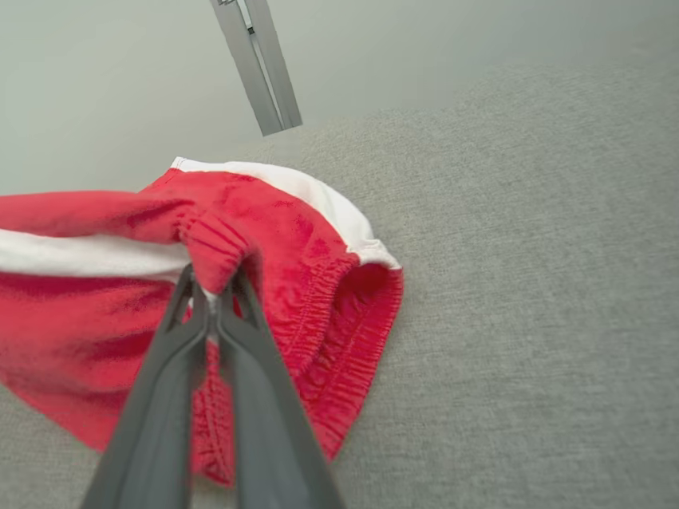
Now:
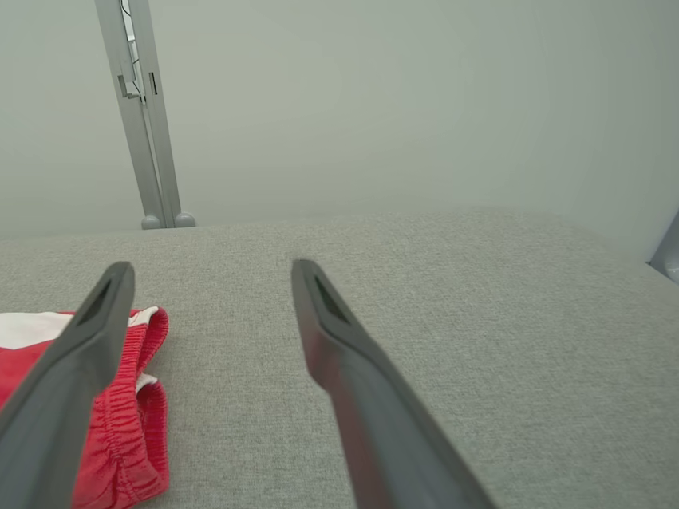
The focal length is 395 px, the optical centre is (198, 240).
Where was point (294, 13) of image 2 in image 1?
out of view
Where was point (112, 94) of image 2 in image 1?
[208, 6]
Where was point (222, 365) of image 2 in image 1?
[421, 228]
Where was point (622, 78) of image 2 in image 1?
out of view
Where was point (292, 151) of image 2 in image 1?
[433, 10]
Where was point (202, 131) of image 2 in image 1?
[314, 17]
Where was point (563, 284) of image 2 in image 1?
out of view
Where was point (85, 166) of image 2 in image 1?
[194, 96]
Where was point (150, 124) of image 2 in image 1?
[253, 27]
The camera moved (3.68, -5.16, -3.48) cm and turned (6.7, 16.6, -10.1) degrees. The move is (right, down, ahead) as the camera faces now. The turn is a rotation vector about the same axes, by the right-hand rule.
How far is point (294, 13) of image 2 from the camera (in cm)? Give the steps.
Match in image 1: out of view, so can't triangulate
Depth by eye ~ 57.6 cm
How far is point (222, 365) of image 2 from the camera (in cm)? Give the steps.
Match in image 1: (421, 228)
Lens distortion: small
Without the rotation = (421, 228) rotated by (-6.7, -16.6, 10.1) degrees = (285, 299)
Disparity in y = 299 - 365 = -66 px
Pixels from centre = 299 - 240 = 59 px
Depth = (focal length * move down - pixels from centre * move ahead) / disparity = (395 * (-5.16) - 59 * (-3.48)) / (-66) = (-2038.2 - (-205.32)) / (-66) = -1832.88 / (-66) = 27.8 cm
